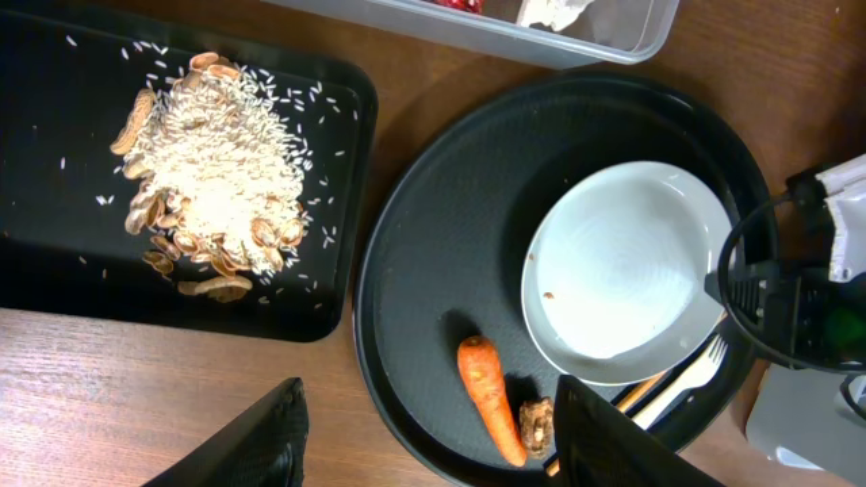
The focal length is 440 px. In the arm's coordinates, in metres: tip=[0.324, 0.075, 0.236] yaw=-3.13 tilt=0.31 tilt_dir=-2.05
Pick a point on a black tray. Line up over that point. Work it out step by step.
Black tray: at (71, 87)
Where the gripper would land: (385, 232)
Offset right in the image ≈ -0.201 m
Offset up in the image ≈ 0.096 m
Image right, in the arm's axes = (cos(yaw), sin(yaw)) = (cos(-3.13), sin(-3.13)) = (-1.000, -0.012)
Image up, in the arm's axes = (-sin(yaw), cos(yaw)) = (0.012, -1.000)
Move = offset right × image right + offset up × image up = -0.201 × (-1.000, -0.012) + 0.096 × (0.012, -1.000) = (0.202, -0.094) m
New position = tip + move = (0.324, 0.075) + (0.202, -0.094) = (0.526, -0.019) m
Distance to move = √(0.202² + (-0.094)²) = 0.223 m
Lined up before moving (within 0.02 m)? 0.223 ≥ 0.02, so no
